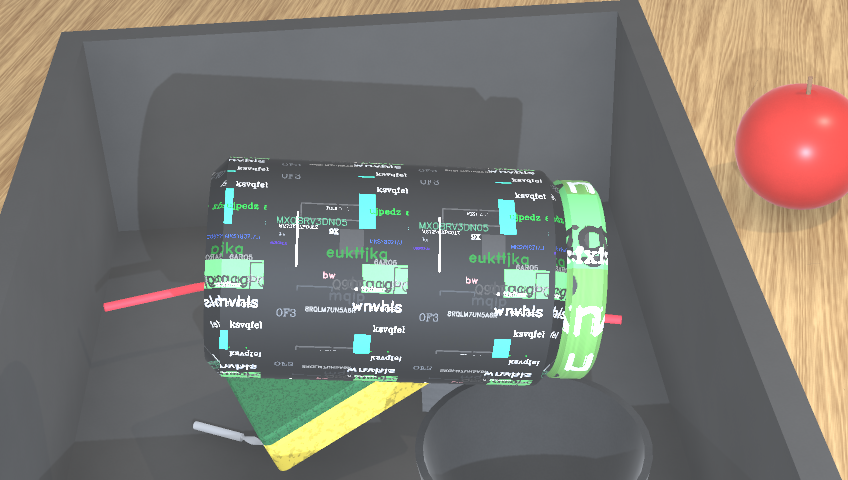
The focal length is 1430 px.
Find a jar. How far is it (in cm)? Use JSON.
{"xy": [402, 273], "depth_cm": 50.1}
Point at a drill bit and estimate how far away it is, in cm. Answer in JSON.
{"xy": [226, 433], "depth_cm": 65.2}
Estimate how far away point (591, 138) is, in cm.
78.1
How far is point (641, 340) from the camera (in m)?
0.702
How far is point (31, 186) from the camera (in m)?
0.617
